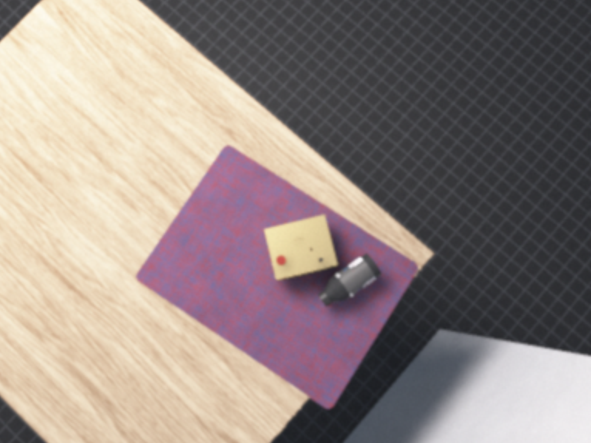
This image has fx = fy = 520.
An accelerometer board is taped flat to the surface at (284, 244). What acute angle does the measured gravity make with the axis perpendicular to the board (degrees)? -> 0 deg.
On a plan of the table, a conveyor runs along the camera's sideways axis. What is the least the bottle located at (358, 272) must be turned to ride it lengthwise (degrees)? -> 35 deg.
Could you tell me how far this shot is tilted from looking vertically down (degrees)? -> 9 deg.
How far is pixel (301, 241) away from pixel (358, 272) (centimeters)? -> 13 cm.
